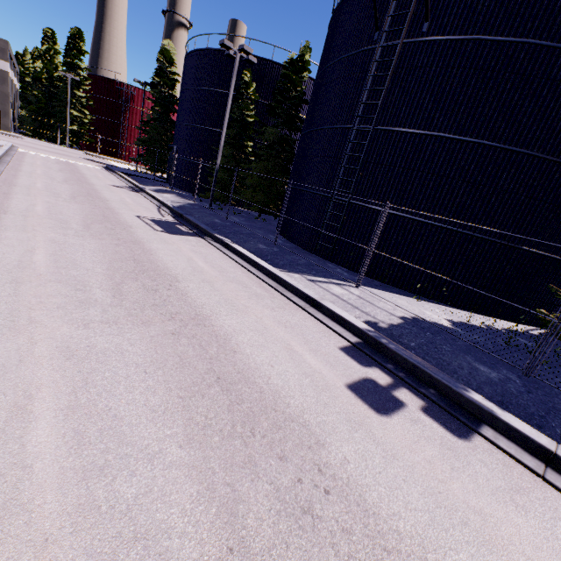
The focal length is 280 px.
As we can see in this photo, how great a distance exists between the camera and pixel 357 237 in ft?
41.7

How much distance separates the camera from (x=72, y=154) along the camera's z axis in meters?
35.4

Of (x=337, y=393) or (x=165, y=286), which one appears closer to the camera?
(x=337, y=393)

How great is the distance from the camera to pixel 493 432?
4.44m

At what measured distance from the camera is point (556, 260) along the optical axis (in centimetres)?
1097

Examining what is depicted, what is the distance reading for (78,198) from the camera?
41.7 feet

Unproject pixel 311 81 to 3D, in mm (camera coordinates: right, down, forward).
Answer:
(2716, -17330, 24484)

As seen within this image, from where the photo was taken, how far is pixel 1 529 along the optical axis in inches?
78.4

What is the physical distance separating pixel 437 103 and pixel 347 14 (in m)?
7.26

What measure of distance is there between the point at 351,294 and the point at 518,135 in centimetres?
805

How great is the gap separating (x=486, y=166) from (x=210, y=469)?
497 inches

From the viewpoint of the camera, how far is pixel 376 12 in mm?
11195

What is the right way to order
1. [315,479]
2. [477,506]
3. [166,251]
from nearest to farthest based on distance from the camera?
[315,479]
[477,506]
[166,251]

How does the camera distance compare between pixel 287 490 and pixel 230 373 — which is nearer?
pixel 287 490

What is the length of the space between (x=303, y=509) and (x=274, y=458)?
1.80ft

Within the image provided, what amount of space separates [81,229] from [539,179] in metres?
15.7

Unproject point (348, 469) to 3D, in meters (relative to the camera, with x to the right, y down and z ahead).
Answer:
(0.78, 2.16, 3.20)

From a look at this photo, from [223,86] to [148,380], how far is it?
90.6 feet

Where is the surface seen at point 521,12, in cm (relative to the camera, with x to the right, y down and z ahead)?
(784, -870, 911)

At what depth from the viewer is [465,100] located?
10.1 meters

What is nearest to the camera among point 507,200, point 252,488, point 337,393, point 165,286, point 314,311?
point 252,488

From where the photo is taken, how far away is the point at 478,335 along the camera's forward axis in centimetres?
886

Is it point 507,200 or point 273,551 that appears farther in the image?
point 507,200
